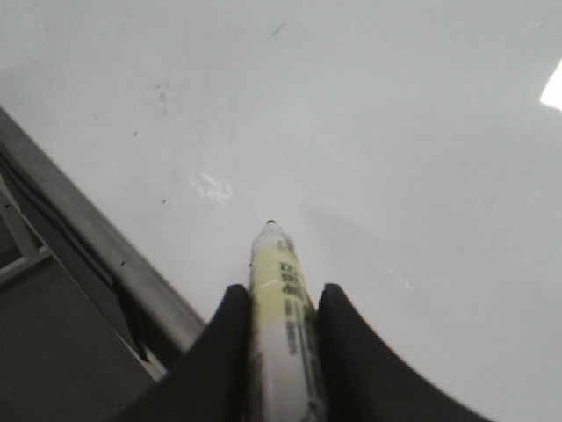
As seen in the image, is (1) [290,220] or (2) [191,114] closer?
(1) [290,220]

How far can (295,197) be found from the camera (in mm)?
224

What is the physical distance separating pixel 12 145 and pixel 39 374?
927 millimetres

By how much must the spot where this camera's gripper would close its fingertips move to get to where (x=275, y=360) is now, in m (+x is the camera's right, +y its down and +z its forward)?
(-0.003, -0.001, -0.034)

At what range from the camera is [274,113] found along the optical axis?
0.779 ft

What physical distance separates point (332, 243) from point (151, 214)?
0.116 m

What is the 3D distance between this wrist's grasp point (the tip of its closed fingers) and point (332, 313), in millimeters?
26

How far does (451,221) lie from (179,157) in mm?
158

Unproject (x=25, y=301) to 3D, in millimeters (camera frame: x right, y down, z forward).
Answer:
(-691, 267, 1154)

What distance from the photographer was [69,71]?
0.314 metres

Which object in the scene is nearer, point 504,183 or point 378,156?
point 504,183

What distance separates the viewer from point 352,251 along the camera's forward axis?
0.207m

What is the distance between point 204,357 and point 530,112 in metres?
0.171

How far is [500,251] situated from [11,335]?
1.240m

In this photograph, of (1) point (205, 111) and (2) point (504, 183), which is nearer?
(2) point (504, 183)

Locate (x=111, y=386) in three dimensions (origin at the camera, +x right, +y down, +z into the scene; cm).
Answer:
(-41.0, 43.8, 102.9)

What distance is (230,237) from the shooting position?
0.236 m

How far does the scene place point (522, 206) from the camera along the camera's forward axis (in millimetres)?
180

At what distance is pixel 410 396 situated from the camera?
66 millimetres

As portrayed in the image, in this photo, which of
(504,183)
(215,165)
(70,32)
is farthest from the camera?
(70,32)

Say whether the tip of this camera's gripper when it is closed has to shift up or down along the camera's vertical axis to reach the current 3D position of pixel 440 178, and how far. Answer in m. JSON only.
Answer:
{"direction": "up", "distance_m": 0.042}

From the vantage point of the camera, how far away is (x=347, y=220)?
0.690 feet

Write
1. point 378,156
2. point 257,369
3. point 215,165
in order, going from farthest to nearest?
point 215,165, point 378,156, point 257,369

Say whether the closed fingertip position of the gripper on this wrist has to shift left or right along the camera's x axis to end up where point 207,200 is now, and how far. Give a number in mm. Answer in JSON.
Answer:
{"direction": "left", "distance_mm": 45}

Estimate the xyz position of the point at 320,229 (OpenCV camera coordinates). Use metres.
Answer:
(0.018, 0.014, 0.215)

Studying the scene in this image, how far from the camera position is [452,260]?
0.615 ft

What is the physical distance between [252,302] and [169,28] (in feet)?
0.764
